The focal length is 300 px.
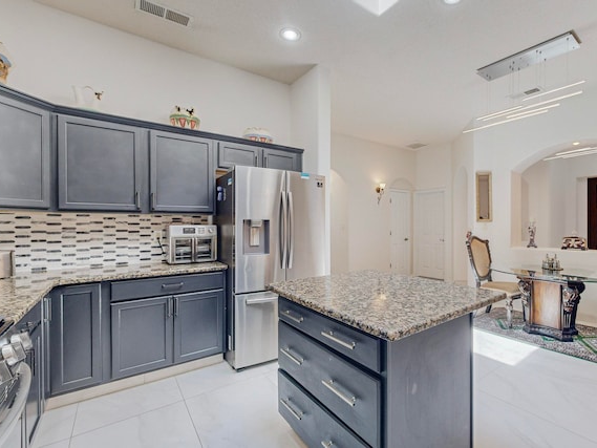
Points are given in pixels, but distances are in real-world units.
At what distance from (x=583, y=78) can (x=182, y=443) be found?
5450 millimetres

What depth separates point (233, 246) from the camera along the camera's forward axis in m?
2.60

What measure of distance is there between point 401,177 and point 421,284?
540cm

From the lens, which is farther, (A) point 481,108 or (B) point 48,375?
(A) point 481,108

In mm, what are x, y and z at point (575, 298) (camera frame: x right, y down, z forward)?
(2912, 784, 3076)

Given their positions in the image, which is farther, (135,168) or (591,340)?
(591,340)

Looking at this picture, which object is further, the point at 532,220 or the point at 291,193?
the point at 532,220

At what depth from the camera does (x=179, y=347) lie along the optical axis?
99.7 inches

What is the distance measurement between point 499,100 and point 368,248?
333cm

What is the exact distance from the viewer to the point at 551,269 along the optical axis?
3.31m

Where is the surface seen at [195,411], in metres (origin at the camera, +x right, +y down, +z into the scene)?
(-0.72, 1.31, 2.09)

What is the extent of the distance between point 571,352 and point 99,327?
4.23m

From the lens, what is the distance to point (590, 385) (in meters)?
2.30

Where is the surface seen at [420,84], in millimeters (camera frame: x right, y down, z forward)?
(1544, -1767, 3741)

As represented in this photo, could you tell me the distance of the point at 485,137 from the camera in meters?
4.81

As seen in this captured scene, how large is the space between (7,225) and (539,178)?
7.92 metres

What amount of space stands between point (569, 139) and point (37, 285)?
5891mm

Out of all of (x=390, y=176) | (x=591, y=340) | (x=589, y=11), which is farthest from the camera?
(x=390, y=176)

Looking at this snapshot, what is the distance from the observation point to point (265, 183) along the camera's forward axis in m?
2.69

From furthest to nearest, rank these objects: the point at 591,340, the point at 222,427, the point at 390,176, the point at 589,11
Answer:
the point at 390,176, the point at 591,340, the point at 589,11, the point at 222,427

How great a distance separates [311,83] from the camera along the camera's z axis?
341 cm

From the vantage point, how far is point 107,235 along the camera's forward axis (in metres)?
2.75

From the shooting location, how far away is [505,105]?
433cm
